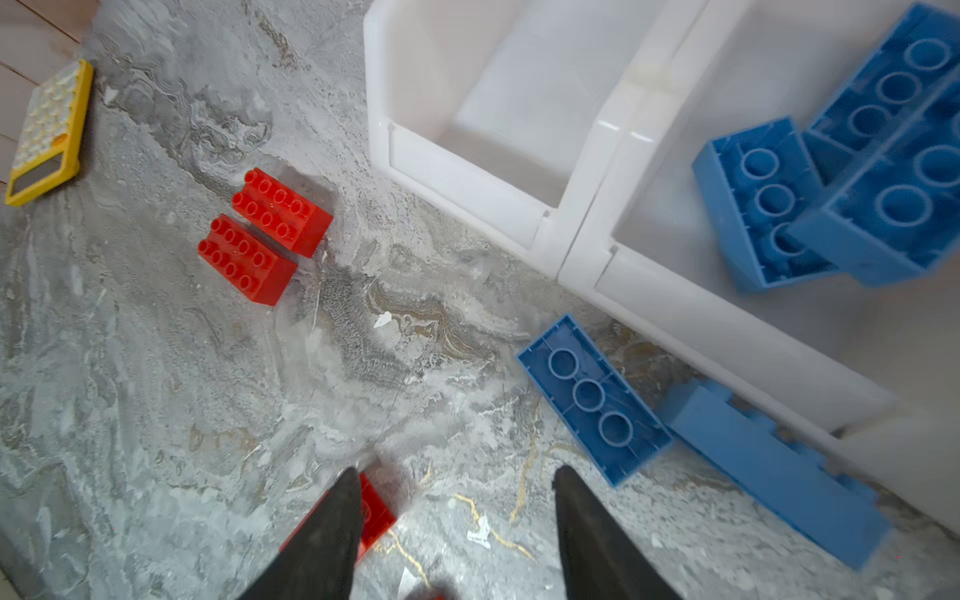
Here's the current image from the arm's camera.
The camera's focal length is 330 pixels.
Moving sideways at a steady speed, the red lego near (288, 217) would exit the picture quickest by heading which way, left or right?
Left
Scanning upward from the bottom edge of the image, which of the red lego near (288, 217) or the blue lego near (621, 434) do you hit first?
The blue lego
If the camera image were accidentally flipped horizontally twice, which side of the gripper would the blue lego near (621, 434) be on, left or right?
Right
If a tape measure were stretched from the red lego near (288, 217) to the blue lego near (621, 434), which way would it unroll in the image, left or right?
Right
